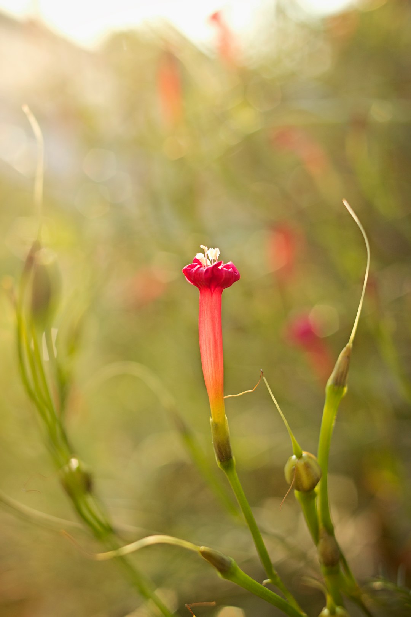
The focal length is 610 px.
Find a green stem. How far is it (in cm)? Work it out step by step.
Pixel: (255, 530)
Opposite edges: (224, 462), (299, 614)
Apparent size = sqrt((299 - 224)^2 + (614 - 462)^2) = 169 px
Actual size ≈ 3.0 cm
Distance from the camera = focal length * actual size / apparent size = 610 * 3.0 / 169 = 10.8 cm
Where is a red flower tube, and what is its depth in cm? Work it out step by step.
Pixel: (212, 333)
Opposite edges: (206, 248), (219, 459)
Apparent size = sqrt((219 - 206)^2 + (459 - 248)^2) = 211 px
Actual size ≈ 3.8 cm
Distance from the camera = focal length * actual size / apparent size = 610 * 3.8 / 211 = 11.0 cm
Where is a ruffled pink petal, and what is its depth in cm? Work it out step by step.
Pixel: (211, 274)
Opposite edges: (183, 273), (239, 275)
Apparent size = sqrt((239 - 183)^2 + (275 - 273)^2) = 56 px
Actual size ≈ 1.0 cm
Distance from the camera = focal length * actual size / apparent size = 610 * 1.0 / 56 = 10.9 cm
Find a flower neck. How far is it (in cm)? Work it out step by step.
Pixel: (212, 349)
Opposite edges: (208, 288), (217, 422)
Apparent size = sqrt((217 - 208)^2 + (422 - 288)^2) = 134 px
Actual size ≈ 2.4 cm
Distance from the camera = focal length * actual size / apparent size = 610 * 2.4 / 134 = 10.9 cm
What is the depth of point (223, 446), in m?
0.108
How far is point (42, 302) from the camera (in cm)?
14.6
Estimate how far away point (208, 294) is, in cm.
11.1
